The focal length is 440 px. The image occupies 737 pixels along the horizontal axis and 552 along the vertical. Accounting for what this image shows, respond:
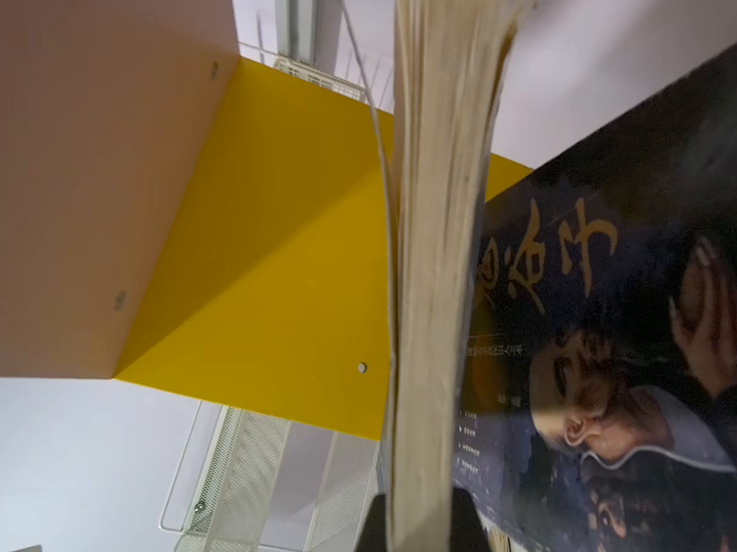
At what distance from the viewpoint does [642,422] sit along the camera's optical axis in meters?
0.118

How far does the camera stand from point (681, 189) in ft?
0.379

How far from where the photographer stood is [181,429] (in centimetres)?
68.3

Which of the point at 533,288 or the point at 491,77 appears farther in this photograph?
the point at 533,288

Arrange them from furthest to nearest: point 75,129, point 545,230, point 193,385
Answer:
1. point 193,385
2. point 545,230
3. point 75,129

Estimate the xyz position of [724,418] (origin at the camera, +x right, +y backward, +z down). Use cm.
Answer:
(8.2, -9.4, 3.1)

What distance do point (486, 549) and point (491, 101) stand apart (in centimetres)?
7.2

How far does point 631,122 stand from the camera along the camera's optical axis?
0.136 meters

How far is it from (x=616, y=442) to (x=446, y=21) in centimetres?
12.0

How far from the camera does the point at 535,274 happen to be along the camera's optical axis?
18.5cm

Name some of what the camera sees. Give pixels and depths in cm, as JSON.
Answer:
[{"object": "dark illustrated book", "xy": [679, 358], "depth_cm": 10.8}]

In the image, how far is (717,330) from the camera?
99mm

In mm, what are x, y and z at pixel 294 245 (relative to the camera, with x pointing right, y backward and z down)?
(-44, -278, -18)

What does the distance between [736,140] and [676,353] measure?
0.054 metres

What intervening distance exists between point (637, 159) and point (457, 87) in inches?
3.67

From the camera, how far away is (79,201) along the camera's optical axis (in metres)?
0.169

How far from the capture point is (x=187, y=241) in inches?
10.54

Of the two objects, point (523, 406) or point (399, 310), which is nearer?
point (399, 310)
